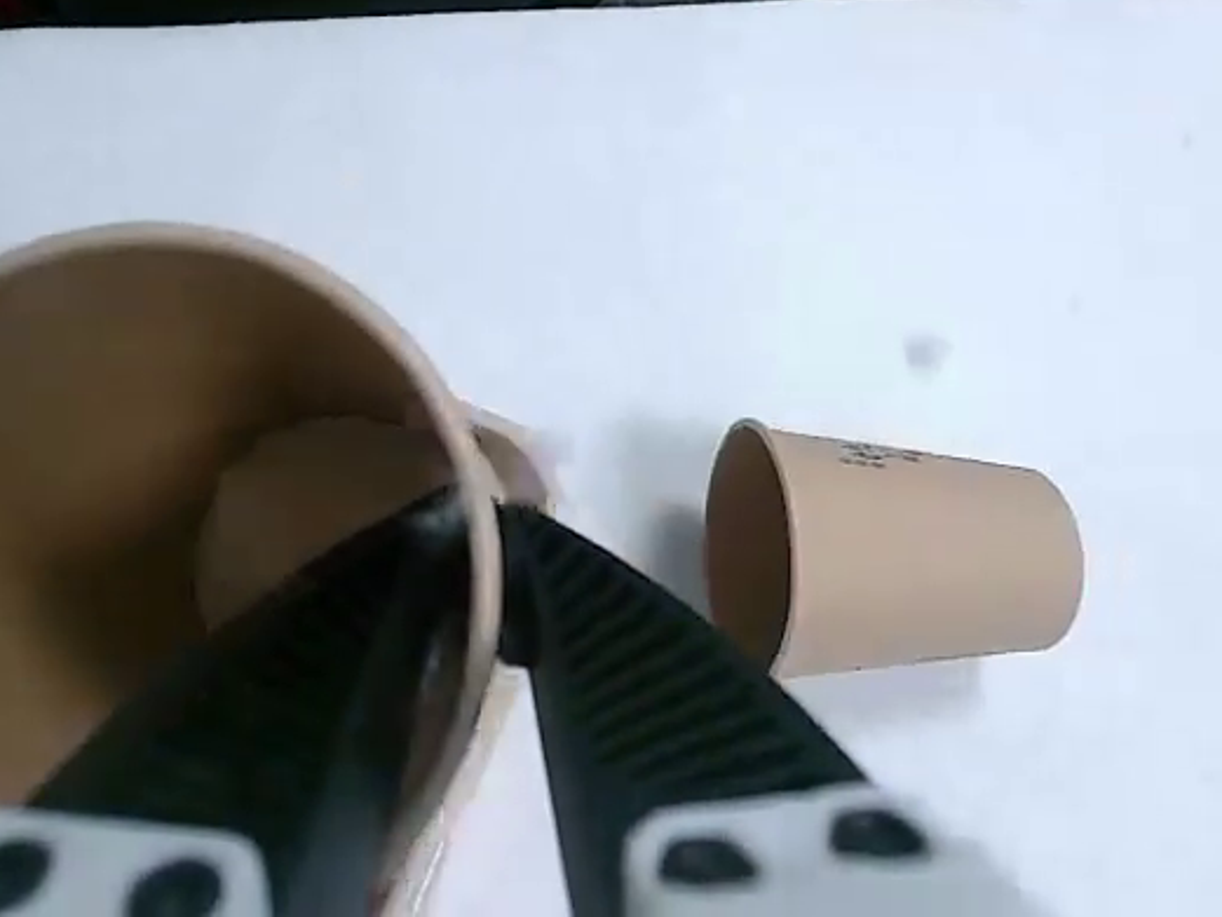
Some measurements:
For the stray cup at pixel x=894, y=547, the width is 5.8 cm.
